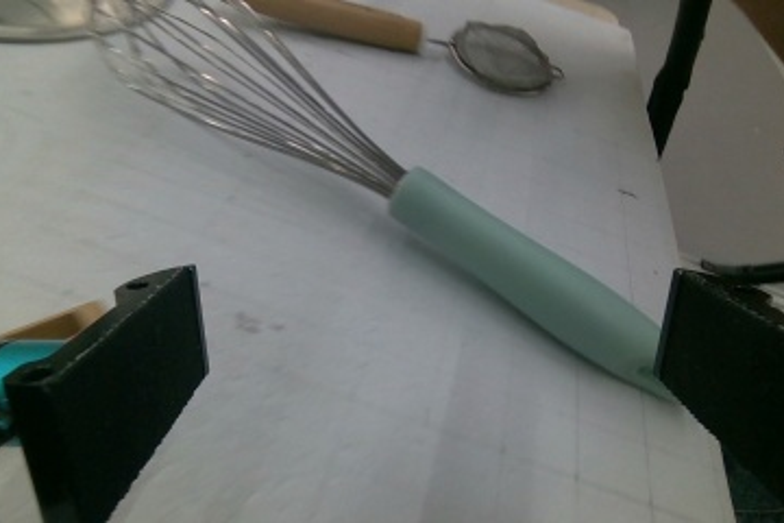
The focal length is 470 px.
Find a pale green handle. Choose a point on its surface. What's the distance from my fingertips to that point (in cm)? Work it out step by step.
Where the fingertips would meet: pixel (423, 292), depth ≈ 11.4 cm
Pale green handle: pixel (584, 312), depth ≈ 16.1 cm
Forward = object depth − fingertip depth = 16.1 − 11.4 = 4.7 cm
Right of the fingertips ≈ 5.9 cm
Down from the fingertips ≈ 1.0 cm
Distance = √(forward² + right² + down²) = √(4.7² + 5.9² + 1.0²) = 7.6 cm
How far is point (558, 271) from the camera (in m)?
0.17
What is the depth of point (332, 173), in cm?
20.9
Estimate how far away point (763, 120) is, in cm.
185.2
